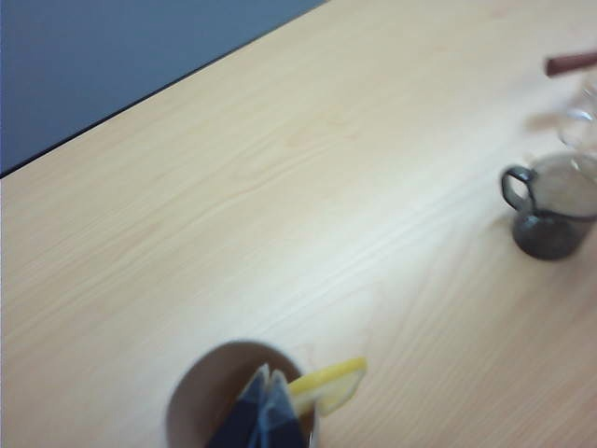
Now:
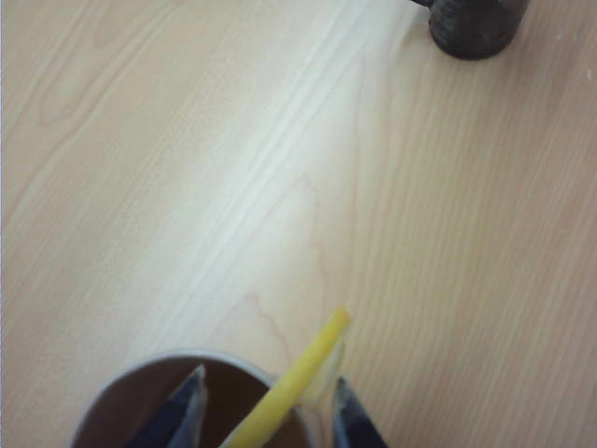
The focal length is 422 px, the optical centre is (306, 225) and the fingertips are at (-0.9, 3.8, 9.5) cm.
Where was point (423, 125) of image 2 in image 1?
[478, 286]
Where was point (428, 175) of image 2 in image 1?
[467, 322]
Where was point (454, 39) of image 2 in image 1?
[525, 238]
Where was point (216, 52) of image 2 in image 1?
[358, 179]
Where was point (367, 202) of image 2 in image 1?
[415, 320]
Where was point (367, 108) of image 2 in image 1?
[444, 257]
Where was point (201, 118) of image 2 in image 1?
[328, 217]
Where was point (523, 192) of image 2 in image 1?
[532, 365]
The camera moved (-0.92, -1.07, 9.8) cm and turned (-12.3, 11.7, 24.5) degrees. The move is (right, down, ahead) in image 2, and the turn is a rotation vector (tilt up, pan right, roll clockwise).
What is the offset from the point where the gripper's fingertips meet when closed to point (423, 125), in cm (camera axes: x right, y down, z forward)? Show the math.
Same point in image 1: (478, 286)
Lens distortion: small
Without the rotation = (478, 286) rotated by (12.3, -11.7, -24.5) degrees = (378, 141)
Parallax in x = 378 - 423 = -45 px
Pixels from centre = 378 - 306 = 72 px
Depth = (focal length * move right - pixels from centre * move ahead) / parallax = (422 * (-0.92) - 72 * 9.8) / (-45) = (-388.24 - 705.6) / (-45) = -1093.84 / (-45) = 24.3 cm
Right of the camera = (x - centre x) * depth / focal length = (423 - 306) * 24.3 / 422 = 6.7 cm
Down from the camera = (y - centre y) * depth / focal length = (125 - 225) * 24.3 / 422 = -5.8 cm
Offset = (right, down, depth) - fingertips = (6.7, -5.8, 24.3) - (-0.9, 3.8, 9.5) = (7.6, -9.6, 14.8) cm
Between the fingers? no
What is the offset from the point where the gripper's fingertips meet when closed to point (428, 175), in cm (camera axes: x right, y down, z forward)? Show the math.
Same point in image 1: (467, 322)
Lens distortion: small
Without the rotation = (467, 322) rotated by (12.3, -11.7, -24.5) degrees = (380, 177)
Parallax in x = 380 - 428 = -48 px
Pixels from centre = 380 - 306 = 74 px
Depth = (focal length * move right - pixels from centre * move ahead) / parallax = (422 * (-0.92) - 74 * 9.8) / (-48) = (-388.24 - 725.2) / (-48) = -1113.44 / (-48) = 23.2 cm
Right of the camera = (x - centre x) * depth / focal length = (428 - 306) * 23.2 / 422 = 6.7 cm
Down from the camera = (y - centre y) * depth / focal length = (175 - 225) * 23.2 / 422 = -2.7 cm
Offset = (right, down, depth) - fingertips = (6.7, -2.7, 23.2) - (-0.9, 3.8, 9.5) = (7.6, -6.5, 13.7) cm
Between the fingers? no
